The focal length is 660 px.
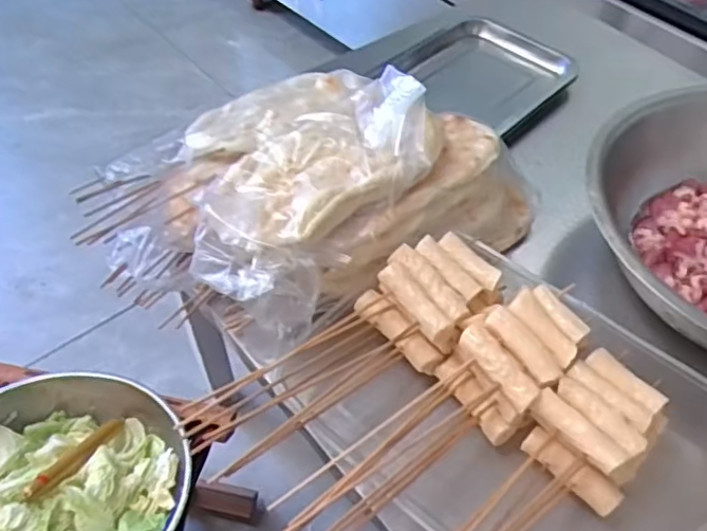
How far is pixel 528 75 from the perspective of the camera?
32.68 inches

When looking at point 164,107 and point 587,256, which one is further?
point 164,107

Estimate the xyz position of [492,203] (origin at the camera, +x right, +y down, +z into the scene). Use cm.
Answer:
(13.7, -6.1, 64.4)

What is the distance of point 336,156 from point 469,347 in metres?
0.205

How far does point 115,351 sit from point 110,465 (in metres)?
0.445

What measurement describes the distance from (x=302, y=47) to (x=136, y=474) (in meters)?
1.344

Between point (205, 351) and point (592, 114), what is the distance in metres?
0.627

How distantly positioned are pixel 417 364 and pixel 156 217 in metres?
0.269

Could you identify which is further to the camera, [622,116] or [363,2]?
[363,2]

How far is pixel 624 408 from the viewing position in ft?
1.552

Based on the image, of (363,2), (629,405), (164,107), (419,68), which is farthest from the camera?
(164,107)

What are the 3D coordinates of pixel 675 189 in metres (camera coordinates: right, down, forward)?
(0.344, -0.081, 0.695)

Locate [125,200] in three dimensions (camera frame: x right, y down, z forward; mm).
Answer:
(-207, -59, 602)

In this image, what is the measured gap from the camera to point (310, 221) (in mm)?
520

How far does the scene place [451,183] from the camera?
1.978 feet

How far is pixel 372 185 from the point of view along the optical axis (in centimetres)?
55.7

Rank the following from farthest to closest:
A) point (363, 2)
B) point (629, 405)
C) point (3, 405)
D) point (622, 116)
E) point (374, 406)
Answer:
point (363, 2), point (3, 405), point (622, 116), point (374, 406), point (629, 405)

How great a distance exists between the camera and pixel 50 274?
1257 millimetres

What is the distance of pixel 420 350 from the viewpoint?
0.522 m

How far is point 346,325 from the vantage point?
0.536 meters

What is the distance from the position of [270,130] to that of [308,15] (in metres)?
1.182

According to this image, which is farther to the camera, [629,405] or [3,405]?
[3,405]

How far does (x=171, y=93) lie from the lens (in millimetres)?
1644
